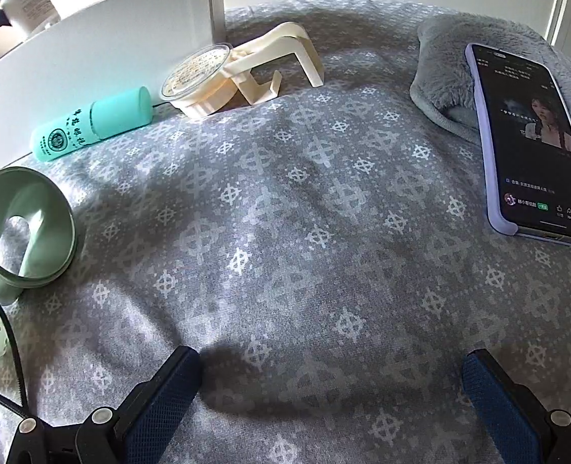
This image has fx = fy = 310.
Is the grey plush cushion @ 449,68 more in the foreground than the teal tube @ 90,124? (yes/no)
Yes.
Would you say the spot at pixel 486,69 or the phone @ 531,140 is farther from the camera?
The spot at pixel 486,69.
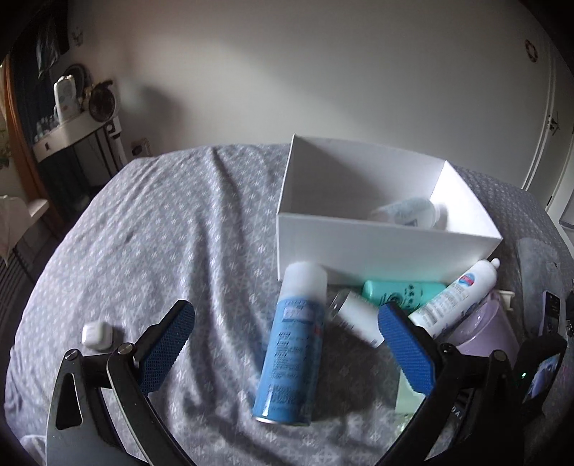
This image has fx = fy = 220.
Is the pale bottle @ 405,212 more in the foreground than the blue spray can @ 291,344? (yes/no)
No.
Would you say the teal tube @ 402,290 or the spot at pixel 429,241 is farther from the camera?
The teal tube @ 402,290.
